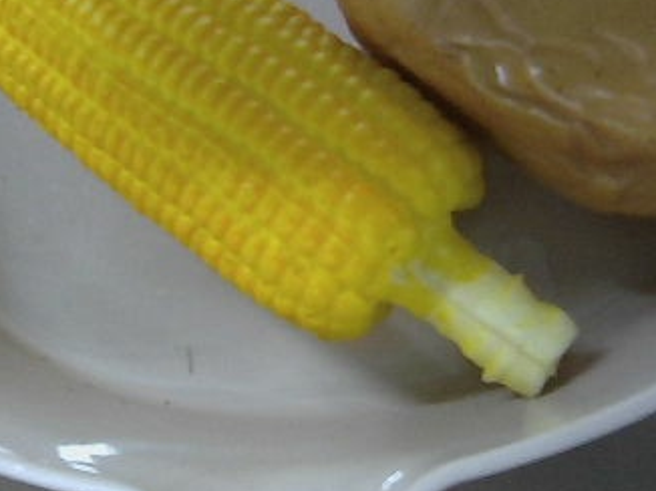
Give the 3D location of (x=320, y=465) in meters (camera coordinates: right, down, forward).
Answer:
(-0.001, 0.039, 0.165)

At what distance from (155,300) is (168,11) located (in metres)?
0.065

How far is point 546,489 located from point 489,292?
0.054m

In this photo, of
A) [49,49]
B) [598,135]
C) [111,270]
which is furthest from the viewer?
[111,270]

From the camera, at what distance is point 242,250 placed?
173 millimetres

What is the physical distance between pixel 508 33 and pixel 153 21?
0.064 meters

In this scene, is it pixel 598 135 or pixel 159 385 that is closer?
pixel 598 135

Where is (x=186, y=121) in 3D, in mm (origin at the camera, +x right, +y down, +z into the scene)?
(-26, -23, 175)

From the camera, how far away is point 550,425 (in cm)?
15.1

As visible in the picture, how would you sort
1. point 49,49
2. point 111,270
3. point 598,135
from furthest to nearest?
point 111,270
point 49,49
point 598,135

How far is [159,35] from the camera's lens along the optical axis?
177mm

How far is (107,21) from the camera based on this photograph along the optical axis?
7.04 inches

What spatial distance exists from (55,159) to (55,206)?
0.011 m

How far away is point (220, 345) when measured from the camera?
0.204 meters

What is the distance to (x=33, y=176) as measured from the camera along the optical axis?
0.216 m

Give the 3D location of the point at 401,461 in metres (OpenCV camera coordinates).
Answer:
(0.013, 0.037, 0.162)

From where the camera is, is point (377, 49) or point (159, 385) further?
point (159, 385)

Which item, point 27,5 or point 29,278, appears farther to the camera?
point 29,278

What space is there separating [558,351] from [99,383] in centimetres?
9.8

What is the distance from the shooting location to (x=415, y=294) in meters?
0.172

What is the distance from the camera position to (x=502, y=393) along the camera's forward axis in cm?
18.6

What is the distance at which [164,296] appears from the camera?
20.8 centimetres

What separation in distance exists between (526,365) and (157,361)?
0.081 m
